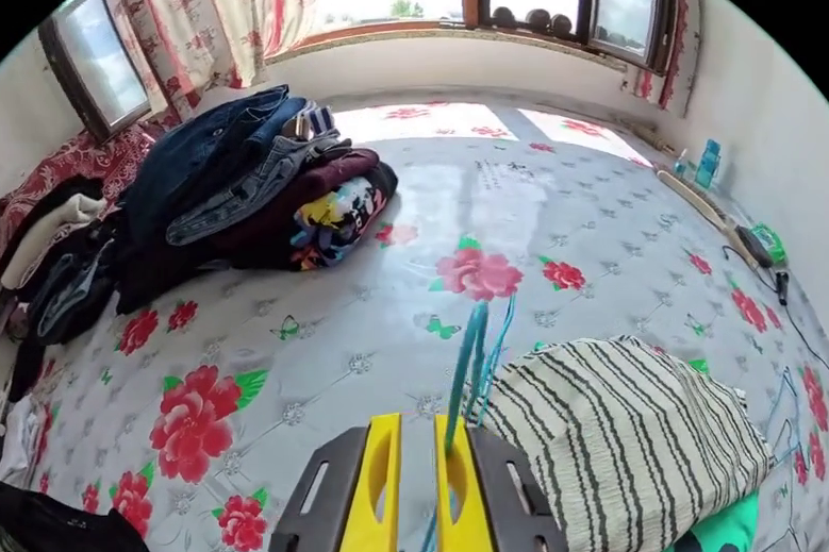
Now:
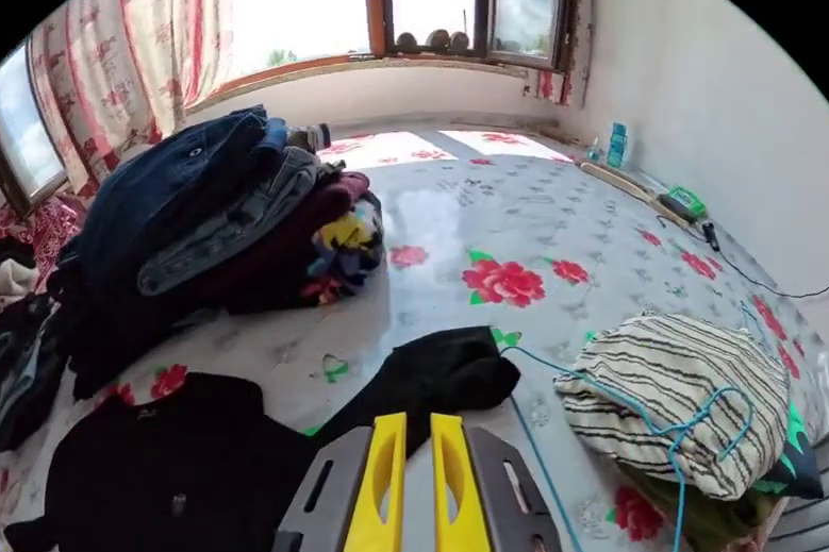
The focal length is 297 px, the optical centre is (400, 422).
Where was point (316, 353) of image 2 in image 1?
[283, 312]
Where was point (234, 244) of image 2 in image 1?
[235, 214]
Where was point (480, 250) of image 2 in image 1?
[473, 238]
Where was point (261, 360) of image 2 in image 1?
[244, 310]
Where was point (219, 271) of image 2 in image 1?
[228, 233]
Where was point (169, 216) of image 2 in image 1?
[184, 192]
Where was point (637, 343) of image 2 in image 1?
[550, 363]
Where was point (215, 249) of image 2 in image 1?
[222, 217]
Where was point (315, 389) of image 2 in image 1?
[268, 342]
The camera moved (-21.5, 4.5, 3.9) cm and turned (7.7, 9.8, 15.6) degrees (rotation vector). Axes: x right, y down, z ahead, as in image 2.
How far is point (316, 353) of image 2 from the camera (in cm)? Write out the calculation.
In image 1: (283, 312)
Lens distortion: too large to triangulate
Depth ≈ 44.9 cm
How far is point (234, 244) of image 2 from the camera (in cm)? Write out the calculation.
In image 1: (235, 214)
Lens distortion: too large to triangulate
Depth ≈ 37.3 cm
